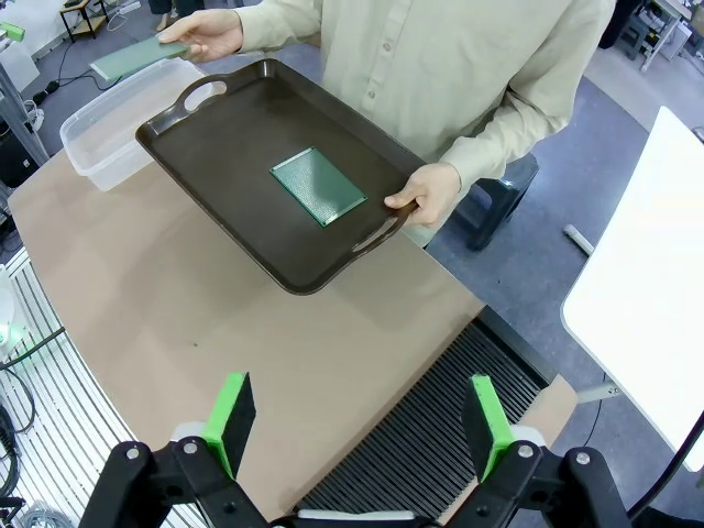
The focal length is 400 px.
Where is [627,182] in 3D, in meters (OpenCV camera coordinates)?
(1.769, -0.582, 2.058)

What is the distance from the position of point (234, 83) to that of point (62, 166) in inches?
19.50

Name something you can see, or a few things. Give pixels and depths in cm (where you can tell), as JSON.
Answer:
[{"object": "black slotted rack", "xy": [441, 439], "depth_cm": 57.9}, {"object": "longer green PCB", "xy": [318, 186], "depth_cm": 54.9}, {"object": "squarer PCB", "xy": [136, 56], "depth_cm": 40.5}, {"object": "clear box", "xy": [106, 133]}]

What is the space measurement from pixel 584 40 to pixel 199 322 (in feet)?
2.404

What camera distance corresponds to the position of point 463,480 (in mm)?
556

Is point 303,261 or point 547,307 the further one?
point 547,307

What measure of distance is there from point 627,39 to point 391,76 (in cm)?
404.2

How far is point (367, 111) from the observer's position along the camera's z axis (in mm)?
632

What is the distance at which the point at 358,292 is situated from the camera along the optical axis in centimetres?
68.0

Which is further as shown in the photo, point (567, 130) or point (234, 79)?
point (567, 130)

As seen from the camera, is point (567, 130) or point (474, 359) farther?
point (567, 130)

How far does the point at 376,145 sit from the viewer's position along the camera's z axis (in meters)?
0.596

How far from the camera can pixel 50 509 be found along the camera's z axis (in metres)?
0.559

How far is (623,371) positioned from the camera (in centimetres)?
65.3

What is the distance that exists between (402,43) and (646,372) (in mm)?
790

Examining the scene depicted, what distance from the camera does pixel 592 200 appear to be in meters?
1.949

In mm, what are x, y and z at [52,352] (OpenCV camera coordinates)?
(-672, 179, 692)

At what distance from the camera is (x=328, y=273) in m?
0.482
